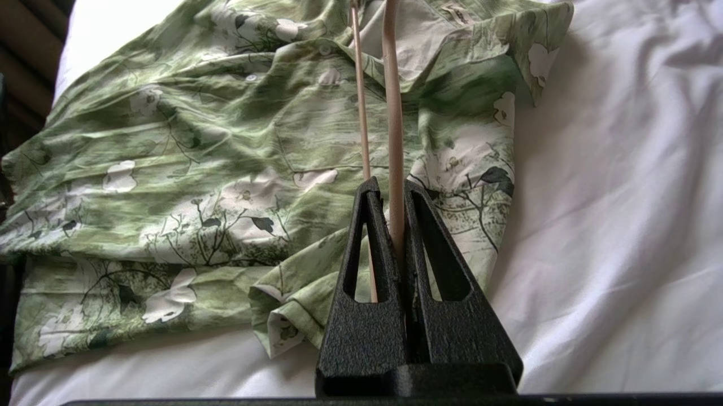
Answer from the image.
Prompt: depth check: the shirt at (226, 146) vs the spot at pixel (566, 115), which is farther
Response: The shirt at (226, 146).

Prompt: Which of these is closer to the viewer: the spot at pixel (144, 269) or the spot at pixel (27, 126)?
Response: The spot at pixel (144, 269).

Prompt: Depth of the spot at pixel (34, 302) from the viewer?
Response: Approximately 32.0 centimetres.

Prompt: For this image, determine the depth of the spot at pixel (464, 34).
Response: Approximately 27.6 centimetres.

